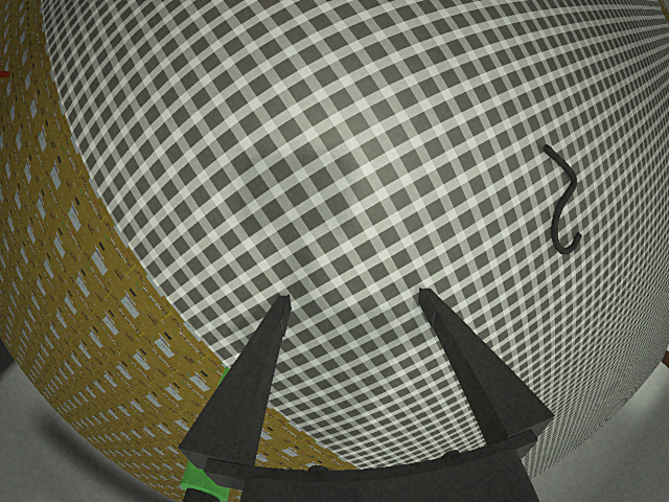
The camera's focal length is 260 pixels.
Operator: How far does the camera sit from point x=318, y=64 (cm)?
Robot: 12.4 cm
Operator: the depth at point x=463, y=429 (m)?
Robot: 0.240 m
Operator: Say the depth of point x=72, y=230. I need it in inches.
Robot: 33.9 in
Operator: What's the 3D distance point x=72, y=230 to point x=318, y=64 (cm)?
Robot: 150.1 cm
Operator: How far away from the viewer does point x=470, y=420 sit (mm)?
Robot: 234 mm
